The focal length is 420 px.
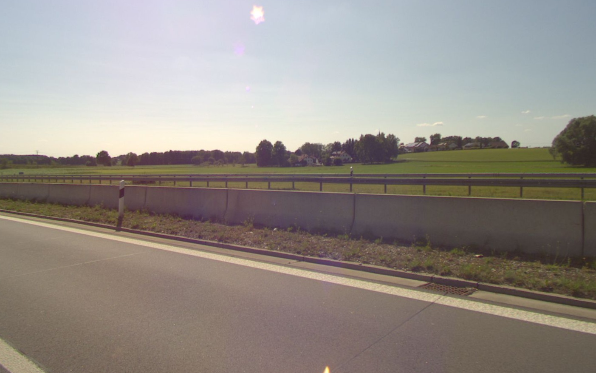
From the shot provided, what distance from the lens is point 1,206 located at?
1696cm

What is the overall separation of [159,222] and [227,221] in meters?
2.03

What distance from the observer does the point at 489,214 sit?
684cm

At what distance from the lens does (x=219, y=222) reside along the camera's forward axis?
10.0 meters

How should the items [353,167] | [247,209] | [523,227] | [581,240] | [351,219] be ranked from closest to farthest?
[581,240], [523,227], [351,219], [247,209], [353,167]

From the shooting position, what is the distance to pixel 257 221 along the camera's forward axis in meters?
9.40

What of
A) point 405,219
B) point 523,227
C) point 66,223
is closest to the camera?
point 523,227

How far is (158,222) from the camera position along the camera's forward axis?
1077 centimetres

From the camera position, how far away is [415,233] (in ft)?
24.4

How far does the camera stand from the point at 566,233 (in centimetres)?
622

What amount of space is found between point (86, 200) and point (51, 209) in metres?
1.46

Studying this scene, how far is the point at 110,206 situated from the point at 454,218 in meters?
10.7

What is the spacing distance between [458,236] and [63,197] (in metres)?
14.5

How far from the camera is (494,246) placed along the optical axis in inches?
261

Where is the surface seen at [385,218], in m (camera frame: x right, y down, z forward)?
(1.54, 0.55, 7.82)

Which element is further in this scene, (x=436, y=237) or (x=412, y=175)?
(x=412, y=175)

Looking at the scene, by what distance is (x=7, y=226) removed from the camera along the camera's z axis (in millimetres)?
11403

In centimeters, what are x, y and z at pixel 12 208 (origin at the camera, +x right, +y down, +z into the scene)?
(-1132, 88, 1601)

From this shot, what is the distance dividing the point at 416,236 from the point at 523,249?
5.12 feet

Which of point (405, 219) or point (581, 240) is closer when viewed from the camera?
point (581, 240)

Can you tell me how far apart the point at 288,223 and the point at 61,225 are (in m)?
6.84

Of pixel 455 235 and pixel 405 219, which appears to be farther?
pixel 405 219

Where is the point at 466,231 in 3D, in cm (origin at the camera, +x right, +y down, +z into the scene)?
(264, 68, 698)
